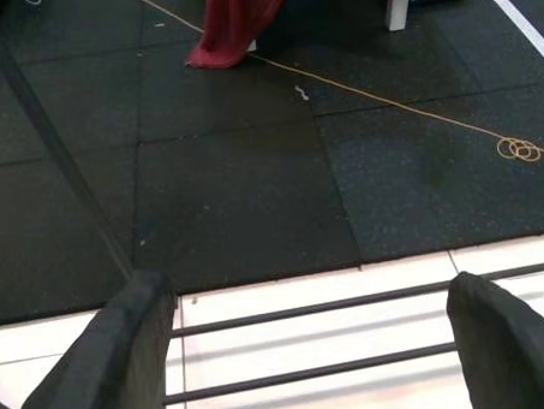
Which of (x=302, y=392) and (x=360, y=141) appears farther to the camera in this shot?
(x=360, y=141)

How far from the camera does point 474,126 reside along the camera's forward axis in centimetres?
115.2

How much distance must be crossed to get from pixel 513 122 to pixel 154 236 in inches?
33.83

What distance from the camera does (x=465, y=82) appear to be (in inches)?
49.36

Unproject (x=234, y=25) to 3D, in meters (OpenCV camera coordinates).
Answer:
(-0.092, -0.437, 1.235)

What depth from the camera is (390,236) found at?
38.09 inches

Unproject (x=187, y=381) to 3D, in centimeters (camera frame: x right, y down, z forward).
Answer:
(-14.3, 30.3, 82.2)

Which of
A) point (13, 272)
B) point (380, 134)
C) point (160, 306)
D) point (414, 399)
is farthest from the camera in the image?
point (380, 134)

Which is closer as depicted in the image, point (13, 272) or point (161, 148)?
point (13, 272)

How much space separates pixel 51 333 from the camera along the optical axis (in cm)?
91.8

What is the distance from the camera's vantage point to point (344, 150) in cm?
111.8

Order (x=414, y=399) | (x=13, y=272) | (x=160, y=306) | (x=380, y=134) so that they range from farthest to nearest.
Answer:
(x=380, y=134) → (x=13, y=272) → (x=414, y=399) → (x=160, y=306)

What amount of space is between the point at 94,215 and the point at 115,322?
53.8 centimetres

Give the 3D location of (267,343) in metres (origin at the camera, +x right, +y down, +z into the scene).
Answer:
(-0.009, 0.247, 0.858)

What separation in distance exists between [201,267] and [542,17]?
1.21 meters

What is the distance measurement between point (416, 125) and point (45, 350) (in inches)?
36.34

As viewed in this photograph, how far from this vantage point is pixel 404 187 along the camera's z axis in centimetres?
104.4

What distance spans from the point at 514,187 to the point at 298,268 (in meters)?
0.50

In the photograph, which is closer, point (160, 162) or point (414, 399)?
point (414, 399)

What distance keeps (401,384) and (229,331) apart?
31.0 centimetres

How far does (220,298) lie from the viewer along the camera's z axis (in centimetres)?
91.3

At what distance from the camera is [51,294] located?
931mm

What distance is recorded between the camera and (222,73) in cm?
131.3
